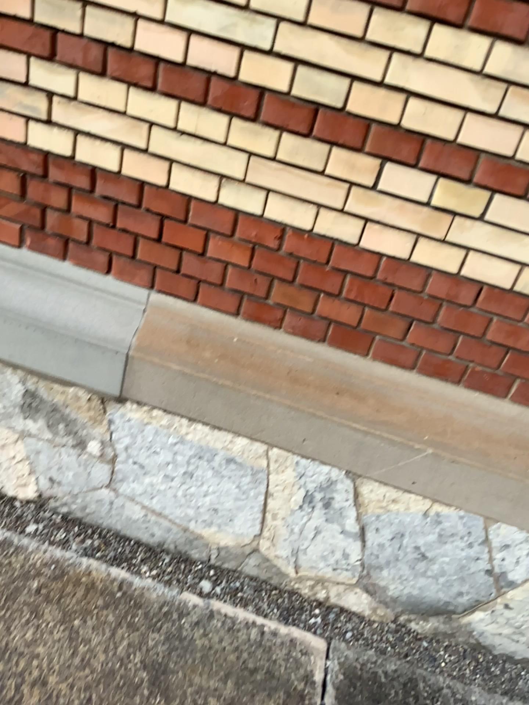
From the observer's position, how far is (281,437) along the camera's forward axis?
1.61m

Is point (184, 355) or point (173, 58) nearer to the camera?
point (173, 58)

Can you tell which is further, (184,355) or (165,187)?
(184,355)

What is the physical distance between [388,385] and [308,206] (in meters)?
0.53

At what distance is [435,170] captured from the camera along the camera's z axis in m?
1.31

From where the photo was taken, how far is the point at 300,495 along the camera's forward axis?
67.1 inches

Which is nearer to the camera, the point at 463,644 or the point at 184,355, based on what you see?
the point at 184,355

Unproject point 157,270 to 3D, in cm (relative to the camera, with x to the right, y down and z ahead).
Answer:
(-29, -20, 157)

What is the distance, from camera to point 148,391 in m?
1.63

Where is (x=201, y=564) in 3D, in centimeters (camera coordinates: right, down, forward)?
(-20, 71, 188)

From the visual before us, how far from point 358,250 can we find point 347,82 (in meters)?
0.38

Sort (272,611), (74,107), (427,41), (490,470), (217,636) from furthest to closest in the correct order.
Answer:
(272,611) > (217,636) > (490,470) > (74,107) > (427,41)

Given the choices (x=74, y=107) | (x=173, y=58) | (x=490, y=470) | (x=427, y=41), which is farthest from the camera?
(x=490, y=470)

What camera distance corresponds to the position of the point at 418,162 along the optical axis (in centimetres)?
131

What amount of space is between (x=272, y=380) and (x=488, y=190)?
0.71 metres

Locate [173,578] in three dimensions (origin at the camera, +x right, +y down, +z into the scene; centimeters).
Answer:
(-28, 74, 182)

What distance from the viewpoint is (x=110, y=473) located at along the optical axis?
182 cm

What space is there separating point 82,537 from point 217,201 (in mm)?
1166

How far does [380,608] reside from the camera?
1.84 metres

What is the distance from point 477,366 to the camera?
1.52m

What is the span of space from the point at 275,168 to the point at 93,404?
867mm

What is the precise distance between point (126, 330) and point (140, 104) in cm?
59

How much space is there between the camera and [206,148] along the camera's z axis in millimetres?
1399
